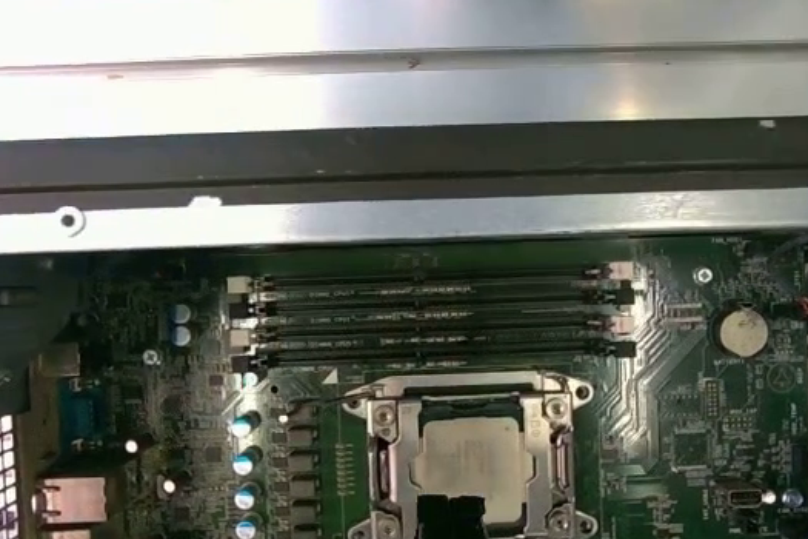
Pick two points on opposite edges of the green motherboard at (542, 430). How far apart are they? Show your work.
Actual span ≈ 30.3 cm
Opposite edges: (62, 428), (807, 432)
Apparent span = √((807 - 62)² + (432 - 428)²) = 745 px
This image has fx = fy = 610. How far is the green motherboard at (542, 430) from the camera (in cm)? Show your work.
Distance = focal length × actual span / apparent span = 610 × 30.3 / 745 = 24.8 cm
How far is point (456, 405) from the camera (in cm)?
24.6
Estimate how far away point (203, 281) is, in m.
0.249
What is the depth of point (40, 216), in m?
0.101
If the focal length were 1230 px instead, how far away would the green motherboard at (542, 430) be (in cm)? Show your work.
Distance = focal length × actual span / apparent span = 1230 × 30.3 / 745 = 50.0 cm
